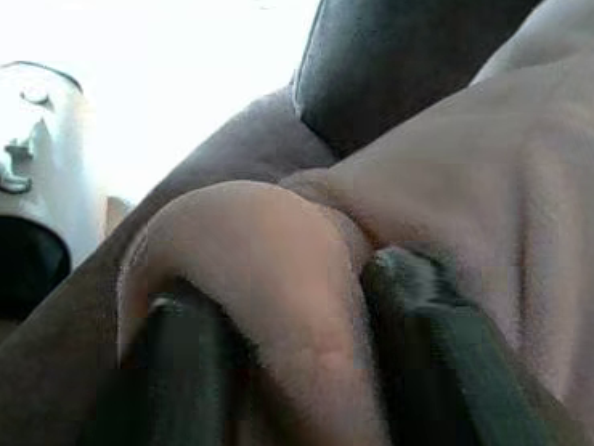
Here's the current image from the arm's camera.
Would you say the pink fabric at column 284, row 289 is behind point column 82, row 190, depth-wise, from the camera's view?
No
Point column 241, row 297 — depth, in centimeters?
7.7 cm
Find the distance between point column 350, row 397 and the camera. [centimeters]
7.2 cm
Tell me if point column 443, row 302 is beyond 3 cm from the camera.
Yes
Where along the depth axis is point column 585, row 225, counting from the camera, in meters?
0.101 m
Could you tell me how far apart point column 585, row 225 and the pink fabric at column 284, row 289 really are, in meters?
0.052 m
